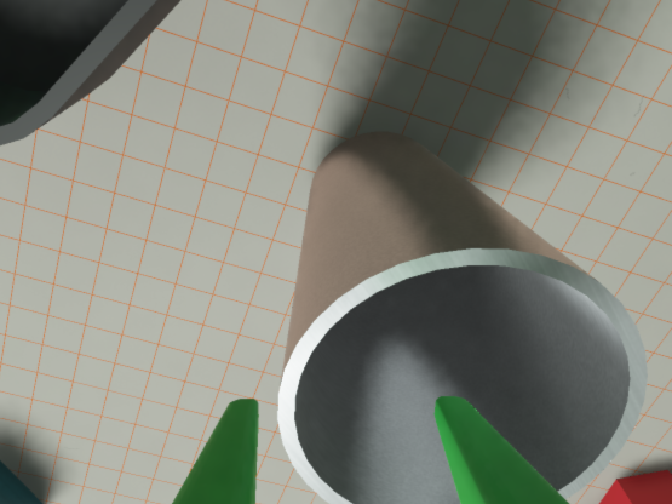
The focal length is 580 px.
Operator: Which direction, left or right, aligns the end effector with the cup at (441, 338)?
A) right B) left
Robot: A) right
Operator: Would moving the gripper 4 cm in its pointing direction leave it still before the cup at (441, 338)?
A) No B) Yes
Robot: B) Yes
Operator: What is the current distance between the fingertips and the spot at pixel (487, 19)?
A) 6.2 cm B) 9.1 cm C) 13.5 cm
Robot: C) 13.5 cm
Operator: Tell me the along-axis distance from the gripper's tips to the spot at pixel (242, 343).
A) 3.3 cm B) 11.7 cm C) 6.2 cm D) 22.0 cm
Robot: B) 11.7 cm
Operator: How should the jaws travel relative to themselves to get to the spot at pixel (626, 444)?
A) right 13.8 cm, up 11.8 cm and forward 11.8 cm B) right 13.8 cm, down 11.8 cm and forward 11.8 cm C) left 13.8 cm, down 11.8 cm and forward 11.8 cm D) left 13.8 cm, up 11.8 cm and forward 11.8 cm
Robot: B) right 13.8 cm, down 11.8 cm and forward 11.8 cm
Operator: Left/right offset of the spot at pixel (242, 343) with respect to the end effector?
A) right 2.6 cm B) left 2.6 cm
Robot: B) left 2.6 cm
